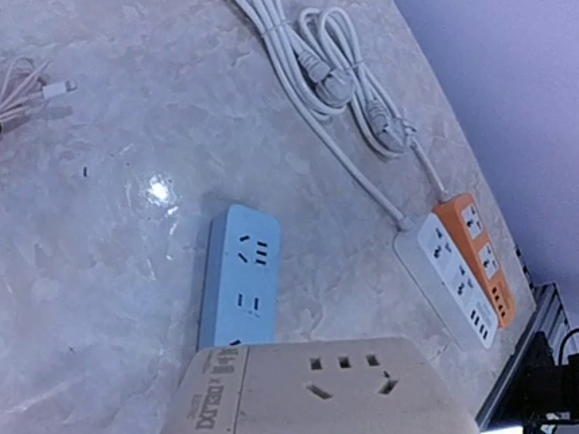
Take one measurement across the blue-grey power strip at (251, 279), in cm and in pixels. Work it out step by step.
True span ≈ 4.8 cm
Edge pixels: (206, 275), (278, 282)
Span in pixels = √((278 - 206)² + (282 - 275)²) = 72 px
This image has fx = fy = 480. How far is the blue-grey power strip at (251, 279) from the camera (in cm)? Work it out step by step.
Depth = focal length × true span / span in pixels = 480 × 4.8 / 72 = 32.0 cm
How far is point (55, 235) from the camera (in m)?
0.257
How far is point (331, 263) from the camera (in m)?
0.400
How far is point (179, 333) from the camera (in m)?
0.298
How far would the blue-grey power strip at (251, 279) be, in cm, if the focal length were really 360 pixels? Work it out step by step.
Depth = focal length × true span / span in pixels = 360 × 4.8 / 72 = 24.0 cm
